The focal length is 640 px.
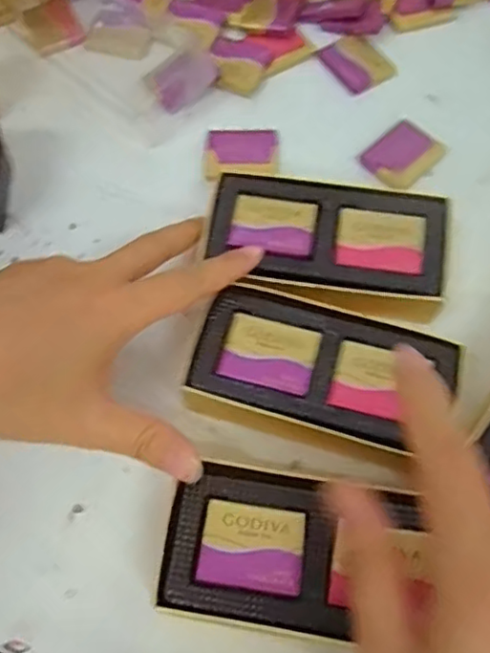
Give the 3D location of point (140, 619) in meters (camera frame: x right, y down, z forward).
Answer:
(-0.043, 0.121, 0.263)

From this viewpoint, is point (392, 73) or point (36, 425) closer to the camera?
point (36, 425)

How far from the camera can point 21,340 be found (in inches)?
9.23

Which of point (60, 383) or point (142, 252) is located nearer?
point (60, 383)

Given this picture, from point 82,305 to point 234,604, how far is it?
0.416 ft

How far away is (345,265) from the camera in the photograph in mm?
298

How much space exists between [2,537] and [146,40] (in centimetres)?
29.8

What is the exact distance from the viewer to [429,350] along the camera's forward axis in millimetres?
279

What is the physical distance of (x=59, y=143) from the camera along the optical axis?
366mm

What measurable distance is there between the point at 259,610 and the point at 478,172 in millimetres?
258

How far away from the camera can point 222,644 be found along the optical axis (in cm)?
26.0

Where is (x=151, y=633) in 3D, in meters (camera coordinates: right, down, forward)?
(-0.038, 0.126, 0.261)

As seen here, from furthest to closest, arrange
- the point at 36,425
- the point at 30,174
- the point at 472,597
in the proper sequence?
the point at 30,174
the point at 36,425
the point at 472,597

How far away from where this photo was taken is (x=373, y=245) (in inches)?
11.94

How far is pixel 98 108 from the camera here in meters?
0.376

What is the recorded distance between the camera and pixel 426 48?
39.2 centimetres

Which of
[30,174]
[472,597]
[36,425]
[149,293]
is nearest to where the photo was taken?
[472,597]

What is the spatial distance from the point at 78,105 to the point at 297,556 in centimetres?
28.5

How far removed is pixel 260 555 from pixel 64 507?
0.095m

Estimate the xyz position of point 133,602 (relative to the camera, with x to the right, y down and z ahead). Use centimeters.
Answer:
(-4.7, 11.6, 26.6)

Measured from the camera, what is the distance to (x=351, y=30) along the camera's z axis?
393mm

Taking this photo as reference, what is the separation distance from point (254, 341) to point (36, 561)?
0.134 meters

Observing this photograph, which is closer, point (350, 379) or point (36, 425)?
point (36, 425)
